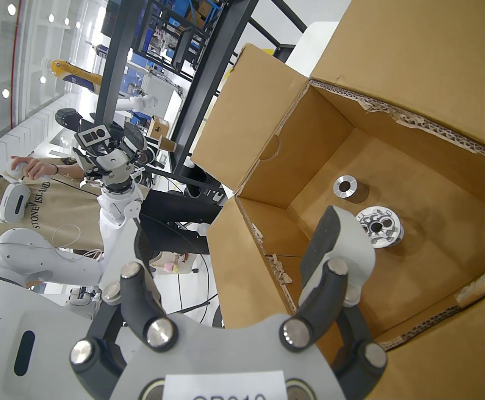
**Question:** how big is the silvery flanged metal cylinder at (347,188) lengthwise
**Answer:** roughly 6.1 cm

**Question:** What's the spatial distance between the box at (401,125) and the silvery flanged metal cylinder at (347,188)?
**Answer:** roughly 14.8 cm

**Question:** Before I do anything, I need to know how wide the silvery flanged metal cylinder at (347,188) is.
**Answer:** roughly 3.8 cm

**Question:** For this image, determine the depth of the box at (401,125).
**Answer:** roughly 17.7 cm

